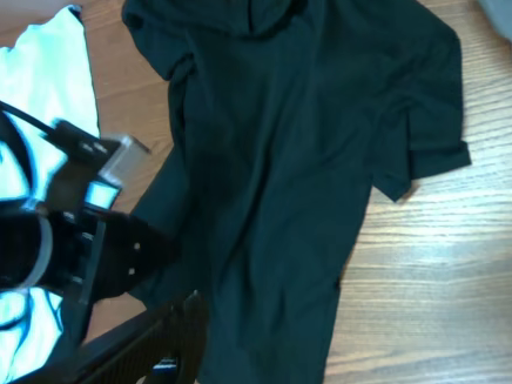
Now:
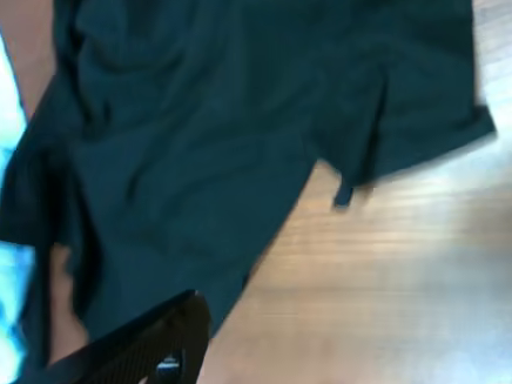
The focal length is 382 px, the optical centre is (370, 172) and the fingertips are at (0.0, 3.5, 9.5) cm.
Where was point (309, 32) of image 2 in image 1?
[357, 91]
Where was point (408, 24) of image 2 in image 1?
[421, 85]
